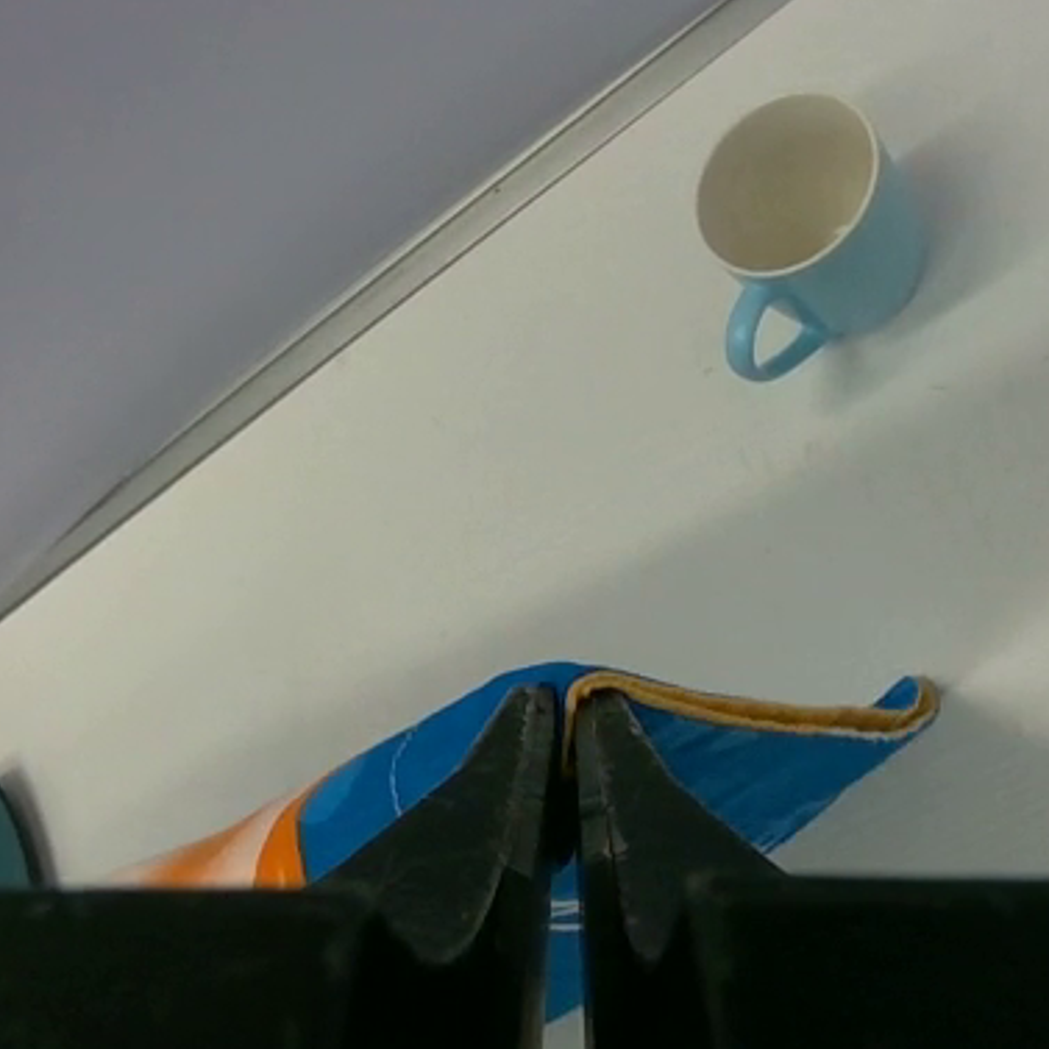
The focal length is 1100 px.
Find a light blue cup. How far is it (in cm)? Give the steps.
Pixel: (805, 204)
Edge pixels: (741, 120), (848, 334)
Span in pixels = sqrt((848 - 741)^2 + (334 - 120)^2) = 239 px
Physical span: about 10.8 cm
Distance = focal length * physical span / span in pixels = 1100 * 10.8 / 239 = 49.7 cm
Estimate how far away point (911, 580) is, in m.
0.490
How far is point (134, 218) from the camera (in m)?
0.620
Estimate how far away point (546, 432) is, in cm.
61.7
